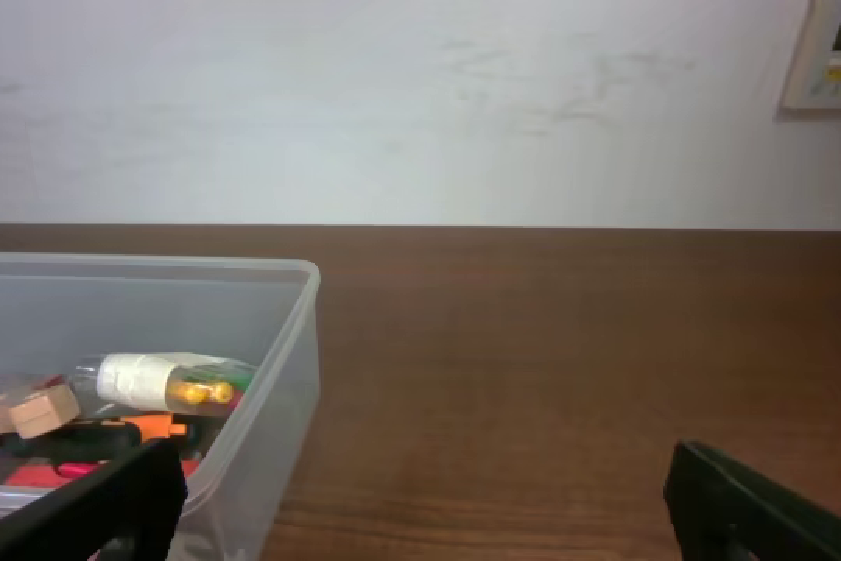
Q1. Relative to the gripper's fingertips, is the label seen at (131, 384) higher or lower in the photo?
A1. higher

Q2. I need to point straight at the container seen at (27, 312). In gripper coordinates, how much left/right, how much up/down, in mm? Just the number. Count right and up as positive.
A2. [-286, -102]

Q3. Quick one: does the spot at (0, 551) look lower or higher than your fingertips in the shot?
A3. lower

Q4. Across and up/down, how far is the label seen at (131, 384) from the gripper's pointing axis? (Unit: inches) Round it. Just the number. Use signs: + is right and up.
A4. [-7, -4]

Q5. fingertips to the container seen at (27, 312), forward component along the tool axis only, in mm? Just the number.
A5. 247

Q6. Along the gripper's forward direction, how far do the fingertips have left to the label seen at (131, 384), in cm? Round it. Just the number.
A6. 17

